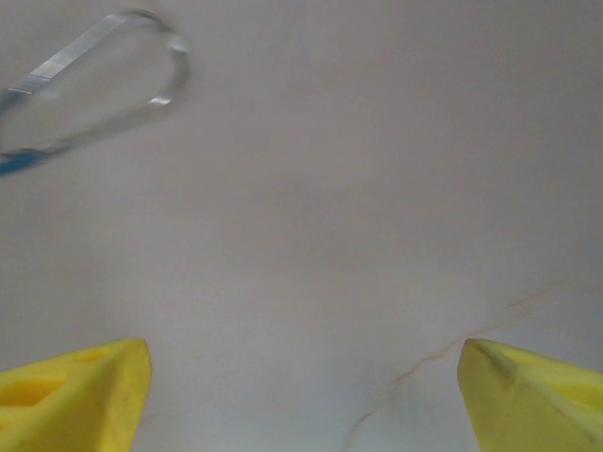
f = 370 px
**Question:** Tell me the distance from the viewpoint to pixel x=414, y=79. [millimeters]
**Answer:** Approx. 263 millimeters.

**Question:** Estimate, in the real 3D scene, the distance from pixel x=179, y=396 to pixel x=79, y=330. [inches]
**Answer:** Approx. 3.1 inches.

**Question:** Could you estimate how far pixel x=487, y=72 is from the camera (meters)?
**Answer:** Approx. 0.258 meters.

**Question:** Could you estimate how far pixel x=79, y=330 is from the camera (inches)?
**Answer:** Approx. 8.8 inches.

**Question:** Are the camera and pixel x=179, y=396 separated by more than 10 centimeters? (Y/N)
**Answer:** Y.

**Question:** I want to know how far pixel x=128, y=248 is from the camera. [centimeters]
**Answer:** Approx. 24.1 centimeters.

